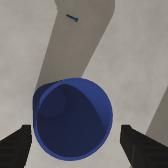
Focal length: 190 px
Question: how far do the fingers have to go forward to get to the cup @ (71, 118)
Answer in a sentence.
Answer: The forward distance from the fingertips along the gripper's pointing direction to the cup @ (71, 118) is 7.8 cm.

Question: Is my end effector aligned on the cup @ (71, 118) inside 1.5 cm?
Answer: no

